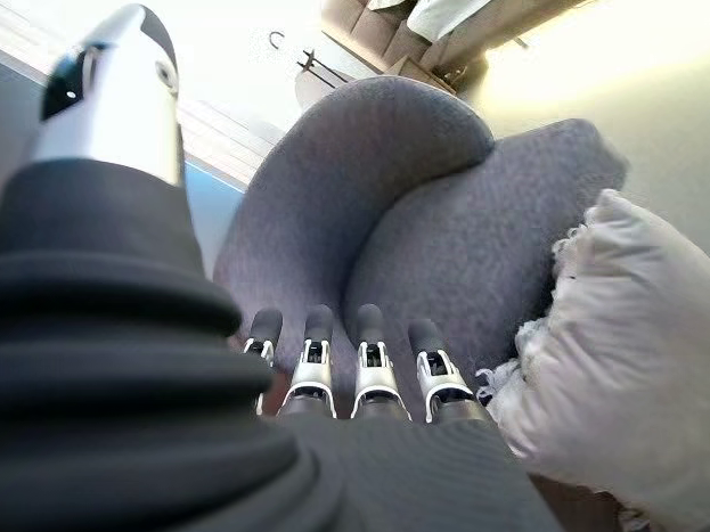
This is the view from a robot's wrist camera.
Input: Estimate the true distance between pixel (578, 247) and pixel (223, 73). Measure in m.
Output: 1.79 metres
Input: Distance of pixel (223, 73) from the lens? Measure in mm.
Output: 1710 millimetres
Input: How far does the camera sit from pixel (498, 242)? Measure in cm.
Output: 62 centimetres
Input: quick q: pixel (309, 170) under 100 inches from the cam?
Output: yes
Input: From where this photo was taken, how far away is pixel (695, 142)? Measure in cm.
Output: 84 centimetres
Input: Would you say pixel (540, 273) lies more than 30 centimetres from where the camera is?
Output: yes
